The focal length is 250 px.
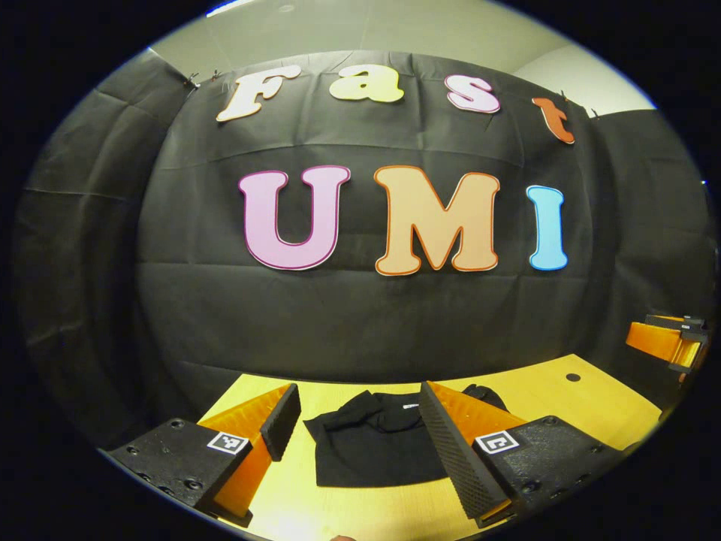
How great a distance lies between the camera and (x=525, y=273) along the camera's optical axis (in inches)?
23.11

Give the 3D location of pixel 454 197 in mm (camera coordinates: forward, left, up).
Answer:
(577, -250, 224)

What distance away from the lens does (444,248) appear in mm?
589

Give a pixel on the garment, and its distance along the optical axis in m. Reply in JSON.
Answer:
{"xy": [370, 451], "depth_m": 0.296}

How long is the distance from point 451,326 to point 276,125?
2.818ft

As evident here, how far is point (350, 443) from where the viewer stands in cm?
32.2

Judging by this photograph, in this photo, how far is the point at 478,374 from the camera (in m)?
0.61

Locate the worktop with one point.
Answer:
(580, 391)

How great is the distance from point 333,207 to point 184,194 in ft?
1.70

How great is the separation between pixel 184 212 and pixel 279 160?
360 mm

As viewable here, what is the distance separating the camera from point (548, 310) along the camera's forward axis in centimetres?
58.9

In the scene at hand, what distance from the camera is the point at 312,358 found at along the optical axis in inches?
24.18

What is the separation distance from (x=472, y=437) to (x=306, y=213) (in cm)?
61.7

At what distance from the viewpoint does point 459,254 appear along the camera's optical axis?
23.23 inches

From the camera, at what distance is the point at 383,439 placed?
33.2 cm

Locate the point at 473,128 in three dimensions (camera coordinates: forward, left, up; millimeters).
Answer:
(558, -351, 509)
